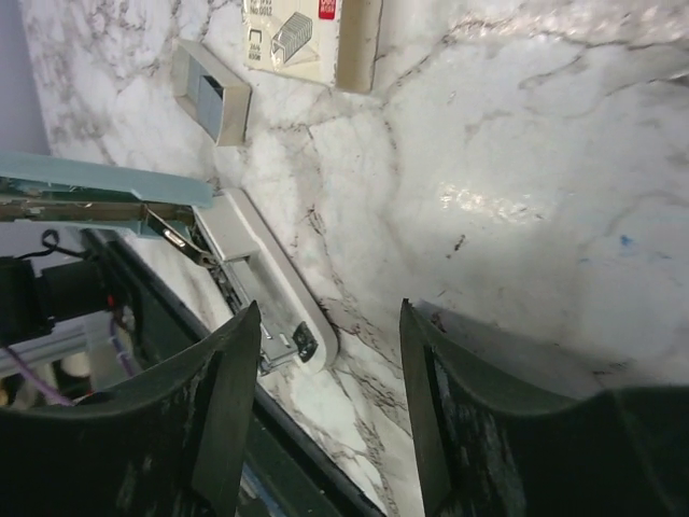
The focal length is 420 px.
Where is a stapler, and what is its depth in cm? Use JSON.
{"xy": [219, 231], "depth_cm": 19.6}
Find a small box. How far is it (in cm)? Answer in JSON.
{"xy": [321, 42], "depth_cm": 12.9}
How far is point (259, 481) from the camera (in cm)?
29.1
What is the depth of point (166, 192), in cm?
19.6
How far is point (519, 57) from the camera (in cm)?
10.3
